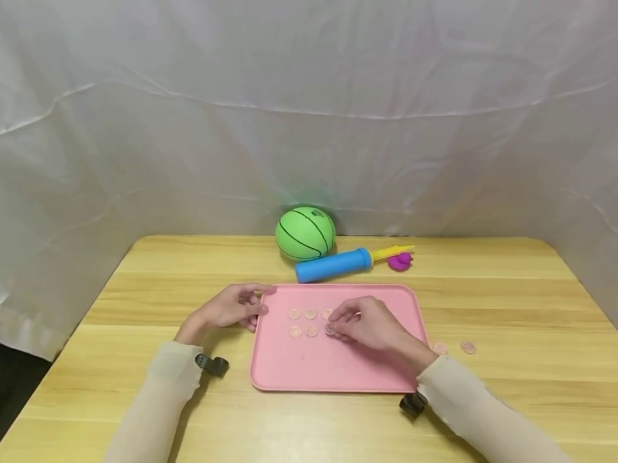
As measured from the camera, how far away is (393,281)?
2.154ft

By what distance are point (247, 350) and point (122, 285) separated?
0.335 m

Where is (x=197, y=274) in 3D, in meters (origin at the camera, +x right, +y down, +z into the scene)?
(-0.249, 0.106, 0.689)

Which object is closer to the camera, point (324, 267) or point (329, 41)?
point (329, 41)

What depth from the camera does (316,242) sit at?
0.640 meters

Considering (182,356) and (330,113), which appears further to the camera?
(330,113)

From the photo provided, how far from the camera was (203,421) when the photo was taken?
470mm

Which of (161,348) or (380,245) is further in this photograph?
(380,245)

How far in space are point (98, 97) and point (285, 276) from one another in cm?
48.4

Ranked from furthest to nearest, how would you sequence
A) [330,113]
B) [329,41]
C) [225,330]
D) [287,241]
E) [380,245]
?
[380,245] → [287,241] → [225,330] → [330,113] → [329,41]

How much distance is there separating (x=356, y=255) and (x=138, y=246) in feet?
1.722

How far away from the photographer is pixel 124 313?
0.627 metres

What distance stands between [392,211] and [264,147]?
321 mm

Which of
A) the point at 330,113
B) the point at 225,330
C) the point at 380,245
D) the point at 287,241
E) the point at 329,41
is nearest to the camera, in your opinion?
the point at 329,41

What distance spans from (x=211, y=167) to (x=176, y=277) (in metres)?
0.284

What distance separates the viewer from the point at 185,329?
1.634ft

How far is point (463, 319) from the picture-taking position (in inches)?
23.13

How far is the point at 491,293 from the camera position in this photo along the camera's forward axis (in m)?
0.614

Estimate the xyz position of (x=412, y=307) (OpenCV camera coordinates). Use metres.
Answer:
(0.204, 0.163, 0.599)

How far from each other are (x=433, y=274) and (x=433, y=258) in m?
0.053

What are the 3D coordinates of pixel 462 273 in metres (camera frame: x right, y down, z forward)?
(0.334, 0.099, 0.664)

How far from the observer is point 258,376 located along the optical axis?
51.3 cm

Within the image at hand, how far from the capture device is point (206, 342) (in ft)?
1.862
